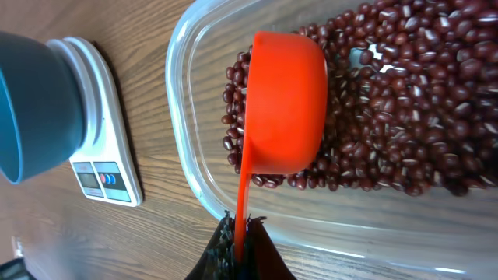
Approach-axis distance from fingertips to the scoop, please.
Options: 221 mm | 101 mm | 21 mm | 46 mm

21 mm

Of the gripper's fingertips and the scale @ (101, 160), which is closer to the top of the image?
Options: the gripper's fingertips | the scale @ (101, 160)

the scale @ (101, 160)

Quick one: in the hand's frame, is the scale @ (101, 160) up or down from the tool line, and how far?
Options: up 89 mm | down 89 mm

down 89 mm

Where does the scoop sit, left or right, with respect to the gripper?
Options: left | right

right

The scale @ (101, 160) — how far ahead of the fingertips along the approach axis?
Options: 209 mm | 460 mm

209 mm

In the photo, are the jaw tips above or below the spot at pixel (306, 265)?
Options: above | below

above

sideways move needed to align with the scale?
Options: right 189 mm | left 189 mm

left 189 mm

